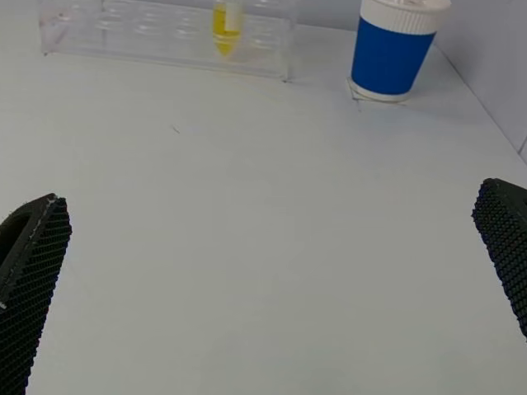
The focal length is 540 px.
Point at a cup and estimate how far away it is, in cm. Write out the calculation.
Position in the image: (396, 25)
Edges: (391, 101), (405, 4)
Size in pixels = √((405 - 391)² + (101 - 4)²) = 98 px
Real size ≈ 8.9 cm
Distance = focal length · real size / size in pixels = 540 · 8.9 / 98 = 49.0 cm
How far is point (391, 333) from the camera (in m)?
0.284
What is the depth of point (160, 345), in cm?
26.2
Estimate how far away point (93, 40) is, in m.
0.522
